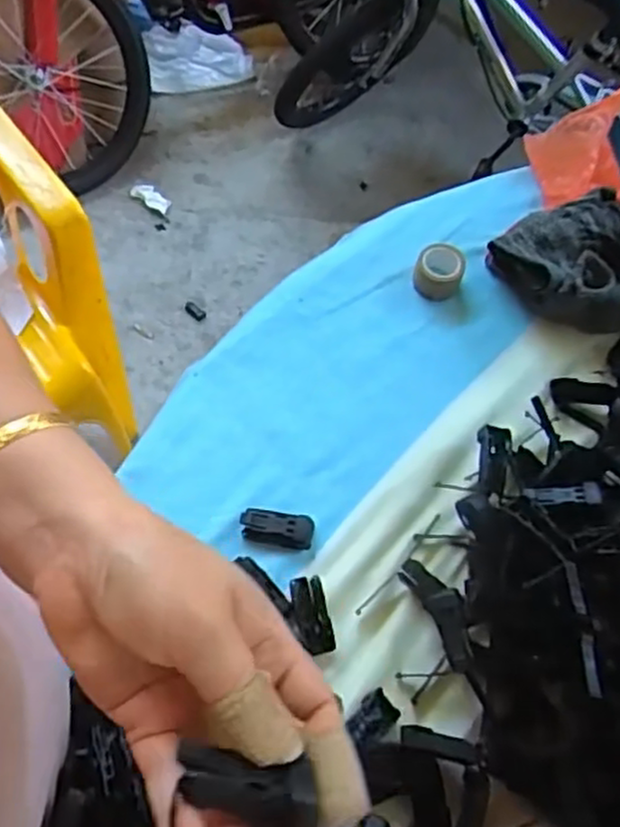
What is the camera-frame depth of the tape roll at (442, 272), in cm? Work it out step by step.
Edges: (439, 242), (439, 301)
Physical span across the line of sight ≈ 4.6 cm
Span in pixels = 301 - 242 = 59 px
Focal length ≈ 720 px
Depth = focal length * physical span / span in pixels = 720 * 4.6 / 59 = 56.1 cm
